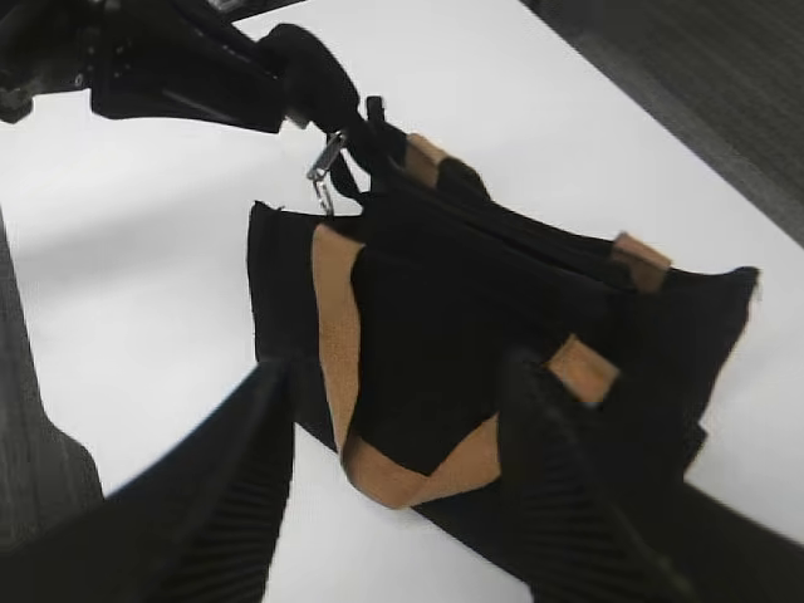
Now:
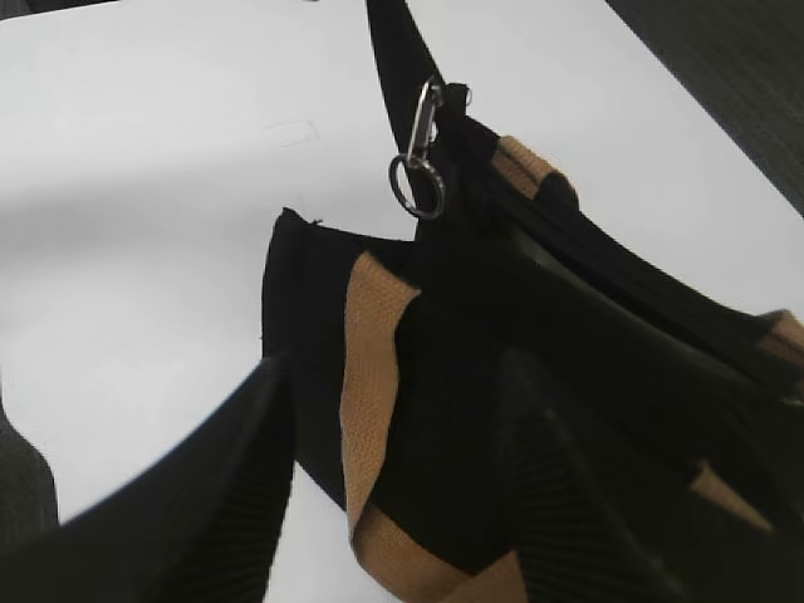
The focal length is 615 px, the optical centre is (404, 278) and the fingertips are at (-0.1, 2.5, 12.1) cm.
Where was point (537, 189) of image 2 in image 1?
[436, 172]
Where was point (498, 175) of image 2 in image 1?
[398, 171]
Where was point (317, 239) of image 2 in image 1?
[282, 220]
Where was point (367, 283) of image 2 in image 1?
[325, 245]
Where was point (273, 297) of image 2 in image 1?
[256, 271]
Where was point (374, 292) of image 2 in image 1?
[331, 250]
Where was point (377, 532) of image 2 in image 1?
[362, 457]
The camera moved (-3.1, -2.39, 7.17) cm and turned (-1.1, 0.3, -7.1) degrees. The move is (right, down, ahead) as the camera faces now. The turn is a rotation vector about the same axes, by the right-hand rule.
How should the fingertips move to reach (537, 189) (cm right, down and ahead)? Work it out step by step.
Same point in image 1: (436, 172)
Lens distortion: small
Without the rotation = (436, 172) rotated by (1.1, -0.3, 7.1) degrees = (447, 164)
Disparity in x = 447 − 537 = -90 px
Pixels from centre = 447 − 404 = 43 px
Depth = (focal length × move right − pixels from centre × move ahead) / disparity = (615 × (-3.1) − 43 × 7.17) / (-90) = (-1906.5 − 308.31) / (-90) = -2214.81 / (-90) = 24.6 cm
Right of the camera = (x − centre x) × depth / focal length = (537 − 404) × 24.6 / 615 = 5.3 cm
Down from the camera = (y − centre y) × depth / focal length = (189 − 278) × 24.6 / 615 = -3.6 cm
Offset = (right, down, depth) − fingertips = (5.3, -3.6, 24.6) − (-0.1, 2.5, 12.1) = (5.4, -6.1, 12.5) cm
Between the fingers? no
